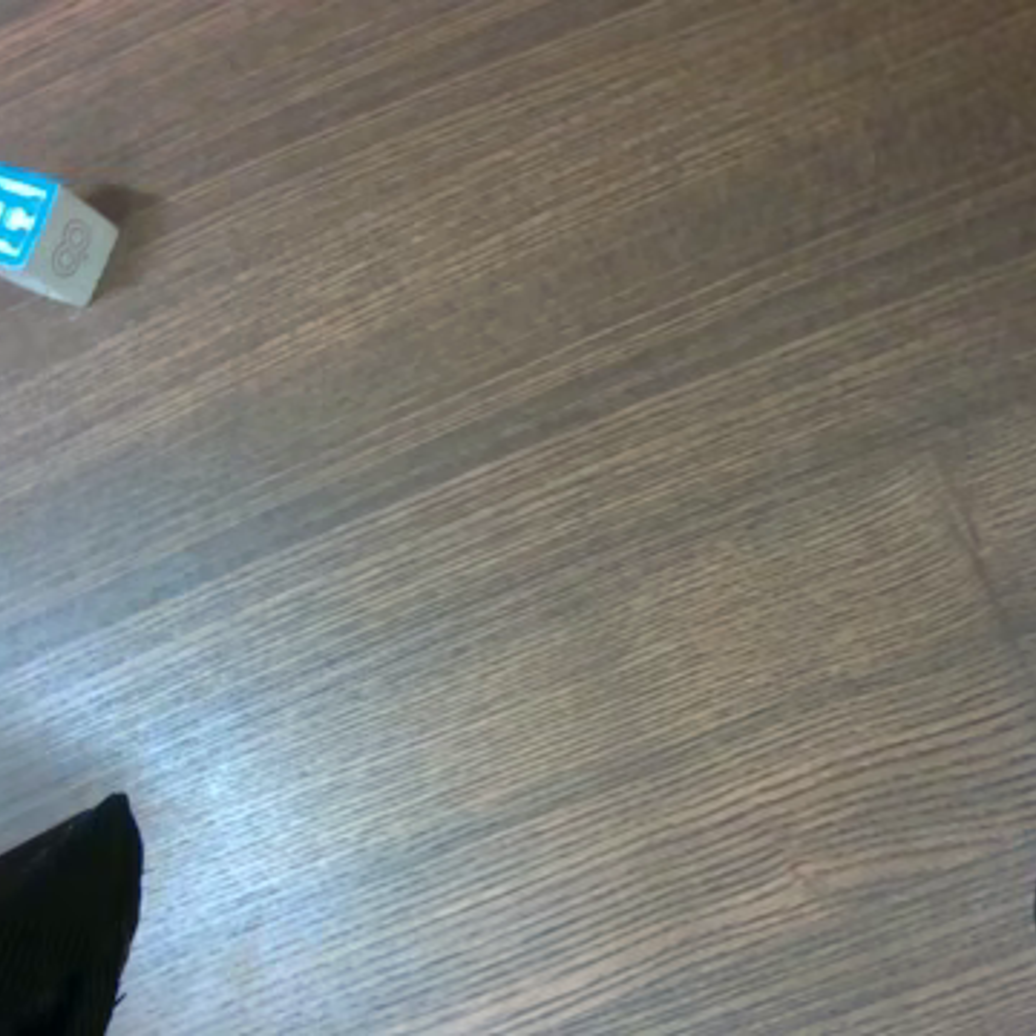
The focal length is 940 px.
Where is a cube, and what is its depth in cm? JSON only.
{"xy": [33, 231], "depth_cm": 28.5}
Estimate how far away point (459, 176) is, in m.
0.302
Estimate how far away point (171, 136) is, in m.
0.322
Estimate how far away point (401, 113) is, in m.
0.310
